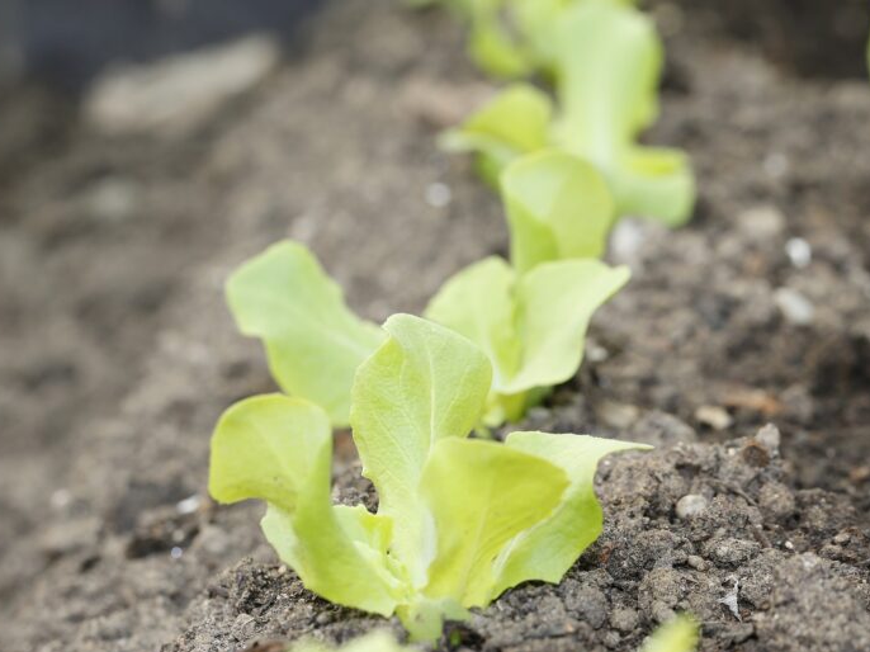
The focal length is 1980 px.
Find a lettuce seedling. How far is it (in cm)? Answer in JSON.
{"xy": [420, 486], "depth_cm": 44.5}
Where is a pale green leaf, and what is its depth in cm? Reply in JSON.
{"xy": [415, 419], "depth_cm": 46.9}
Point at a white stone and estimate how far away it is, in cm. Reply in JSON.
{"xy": [176, 90], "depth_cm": 100.5}
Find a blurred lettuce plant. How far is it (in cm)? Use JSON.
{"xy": [468, 305], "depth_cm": 53.0}
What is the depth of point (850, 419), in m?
0.590
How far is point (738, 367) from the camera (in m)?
0.606
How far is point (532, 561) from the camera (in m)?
0.468
